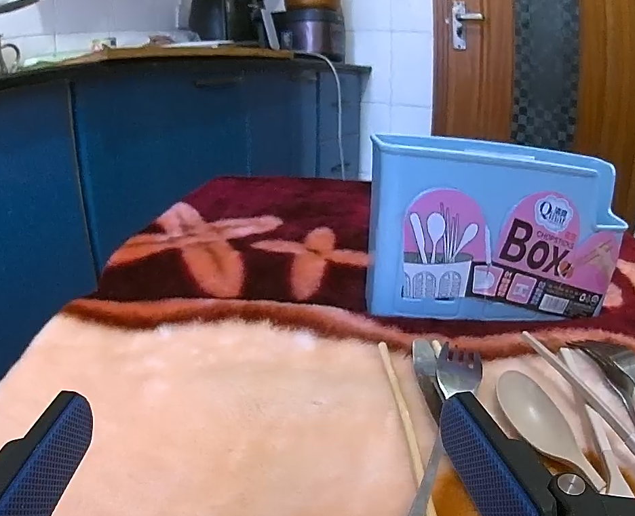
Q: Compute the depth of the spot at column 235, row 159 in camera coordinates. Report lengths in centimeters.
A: Close to 97.3 centimeters.
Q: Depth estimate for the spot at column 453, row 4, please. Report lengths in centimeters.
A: About 121.2 centimeters.
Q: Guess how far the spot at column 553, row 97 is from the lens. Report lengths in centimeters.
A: Maybe 122.6 centimeters.
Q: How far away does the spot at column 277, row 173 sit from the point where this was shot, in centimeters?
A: Somewhere near 114.8 centimeters.
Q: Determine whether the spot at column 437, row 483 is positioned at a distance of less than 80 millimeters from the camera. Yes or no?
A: no
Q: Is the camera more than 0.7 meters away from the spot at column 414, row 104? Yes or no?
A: yes
